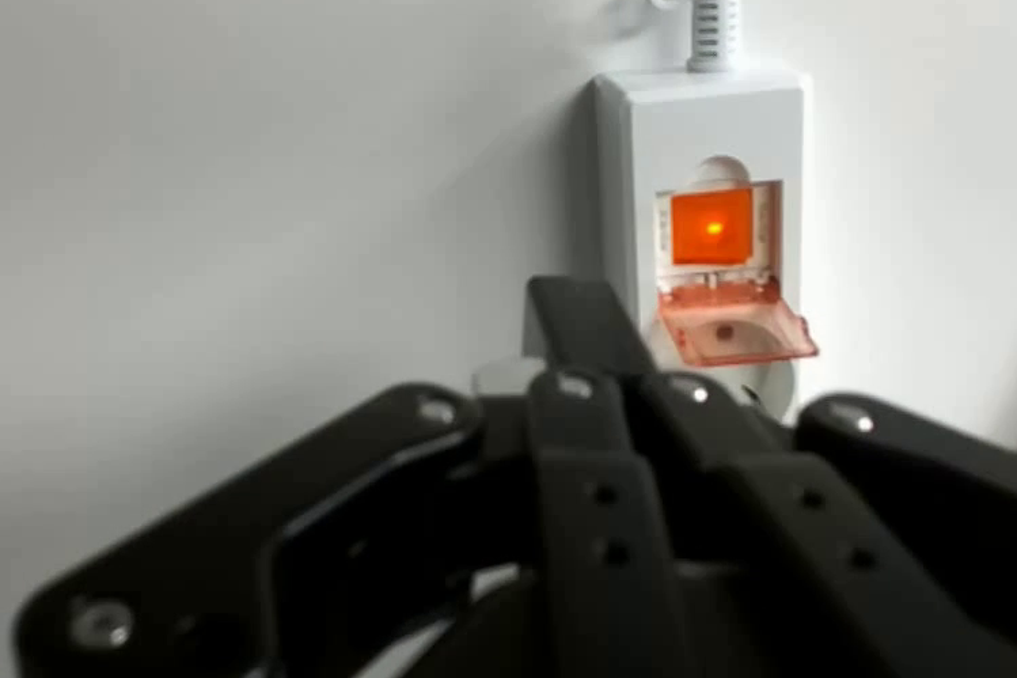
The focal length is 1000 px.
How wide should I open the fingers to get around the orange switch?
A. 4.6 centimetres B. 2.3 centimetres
B
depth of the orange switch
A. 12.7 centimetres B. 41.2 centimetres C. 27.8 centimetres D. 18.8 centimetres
C
